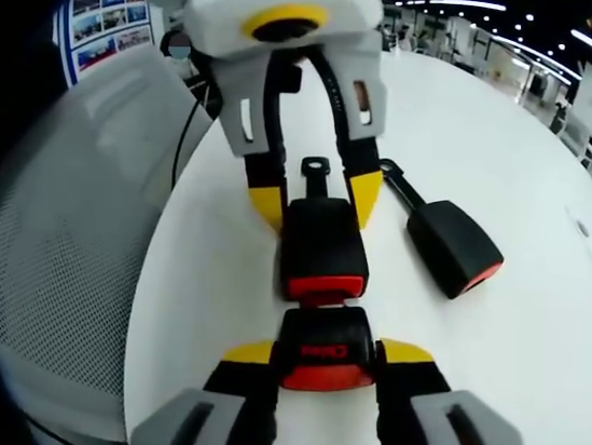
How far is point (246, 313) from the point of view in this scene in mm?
142

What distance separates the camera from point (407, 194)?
187 millimetres

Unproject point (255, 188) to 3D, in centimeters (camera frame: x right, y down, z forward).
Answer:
(-2.6, -2.2, 14.3)

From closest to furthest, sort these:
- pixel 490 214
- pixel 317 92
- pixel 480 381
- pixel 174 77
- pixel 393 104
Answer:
pixel 480 381
pixel 490 214
pixel 174 77
pixel 393 104
pixel 317 92

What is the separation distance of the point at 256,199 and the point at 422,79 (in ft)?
2.308

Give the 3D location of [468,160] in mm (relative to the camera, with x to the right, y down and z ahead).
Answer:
(231, -91, 238)

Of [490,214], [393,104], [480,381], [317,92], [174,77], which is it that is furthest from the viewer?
[317,92]

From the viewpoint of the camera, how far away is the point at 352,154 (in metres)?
0.128

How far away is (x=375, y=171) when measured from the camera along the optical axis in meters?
0.133

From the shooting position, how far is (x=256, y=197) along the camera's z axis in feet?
0.481

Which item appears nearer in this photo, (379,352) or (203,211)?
(379,352)

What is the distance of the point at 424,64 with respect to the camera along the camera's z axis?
2.543 ft

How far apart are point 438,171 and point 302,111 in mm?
222

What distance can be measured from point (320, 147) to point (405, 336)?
216mm

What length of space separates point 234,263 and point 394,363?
0.430 ft

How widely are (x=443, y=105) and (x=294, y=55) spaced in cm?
44.3

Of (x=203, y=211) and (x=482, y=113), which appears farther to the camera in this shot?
(x=482, y=113)

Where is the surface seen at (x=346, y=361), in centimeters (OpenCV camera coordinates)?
(2.3, 6.6, 9.3)

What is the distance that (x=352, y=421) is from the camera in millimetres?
91

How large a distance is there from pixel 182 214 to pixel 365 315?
7.42 inches

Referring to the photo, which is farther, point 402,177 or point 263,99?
point 402,177

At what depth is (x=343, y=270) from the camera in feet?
0.399

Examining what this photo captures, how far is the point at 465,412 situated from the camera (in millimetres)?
35
